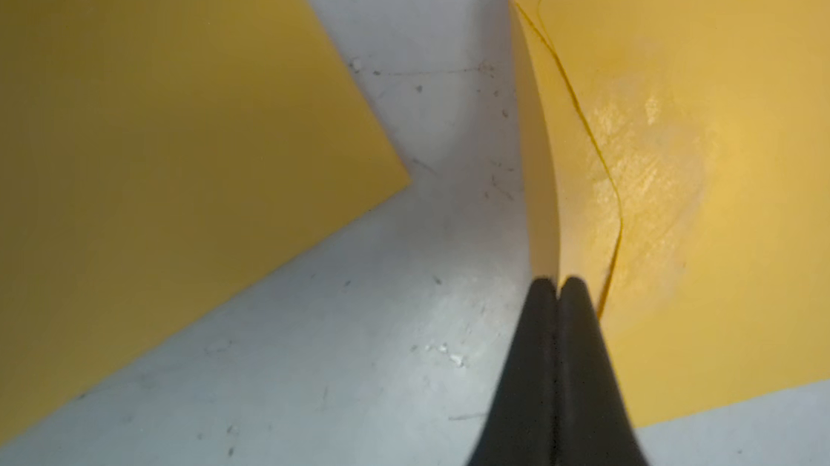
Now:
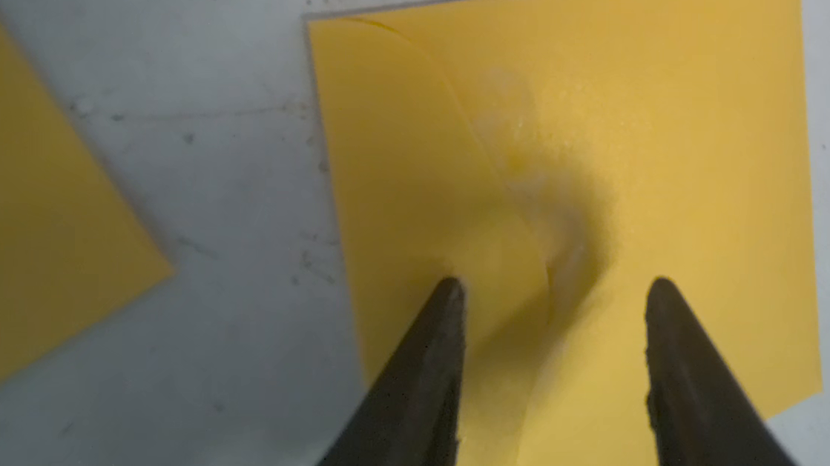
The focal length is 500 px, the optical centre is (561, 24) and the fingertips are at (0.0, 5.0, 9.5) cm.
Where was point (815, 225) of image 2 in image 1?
out of view
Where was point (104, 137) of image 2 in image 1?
[370, 86]
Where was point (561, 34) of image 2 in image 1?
[680, 13]
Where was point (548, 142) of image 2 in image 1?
[677, 100]
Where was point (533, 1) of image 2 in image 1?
out of view
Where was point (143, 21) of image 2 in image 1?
[392, 6]
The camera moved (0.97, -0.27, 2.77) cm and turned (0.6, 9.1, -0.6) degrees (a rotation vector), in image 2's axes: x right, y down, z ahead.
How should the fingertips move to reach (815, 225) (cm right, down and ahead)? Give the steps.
In image 1: out of view, so can't triangulate
Depth by eye ≈ 13.3 cm
Right of the camera ≈ 6.8 cm
Down from the camera ≈ 5.0 cm
Offset = (right, down, depth) - fingertips = (6.8, 5.0, 13.3) - (0.0, 5.0, 9.5) = (6.8, 0.0, 3.8) cm
Is that point where the fingertips would close? no
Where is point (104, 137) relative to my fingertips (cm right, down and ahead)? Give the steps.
In image 1: (370, 86)
Lens distortion: small
With the camera's turn undone = (370, 86) rotated by (-0.6, -9.1, 0.6) degrees = (271, 94)
Shift in x = 271 - 104 = 167 px
Pixels from centre = 271 - 561 = -290 px
Depth = (focal length × move right - pixels from centre × move ahead) / shift = (500 × 0.97 - (-290) × 2.77) / 167 = (485 - (-803.3)) / 167 = 1288.3 / 167 = 7.7 cm
Right of the camera ≈ -7.1 cm
Down from the camera ≈ 1.6 cm
Offset = (right, down, depth) - fingertips = (-7.1, 1.6, 7.7) - (0.0, 5.0, 9.5) = (-7.1, -3.4, -1.8) cm
Is that point where the fingertips would close? no
